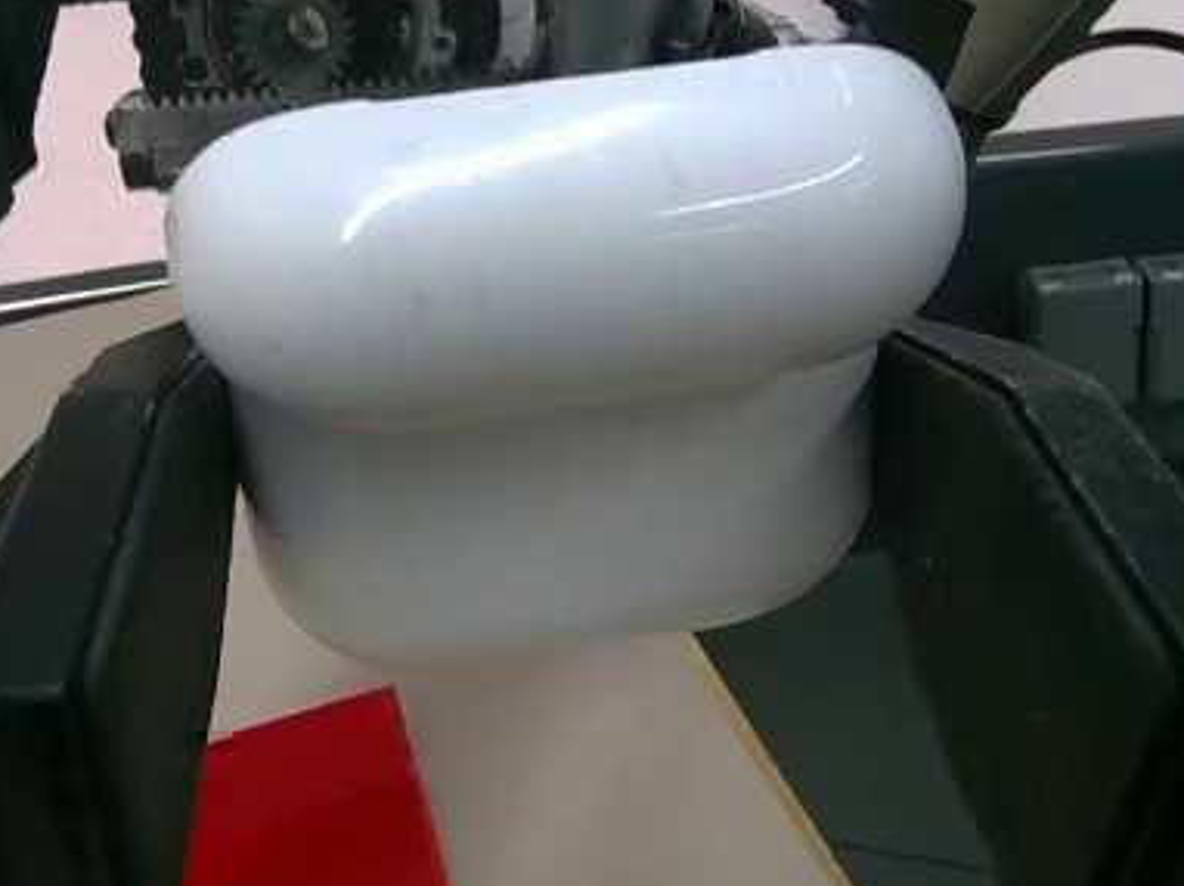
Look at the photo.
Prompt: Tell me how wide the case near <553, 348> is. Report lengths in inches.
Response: Approximately 1.8 in

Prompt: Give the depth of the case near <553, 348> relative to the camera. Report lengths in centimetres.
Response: Approximately 7.8 cm

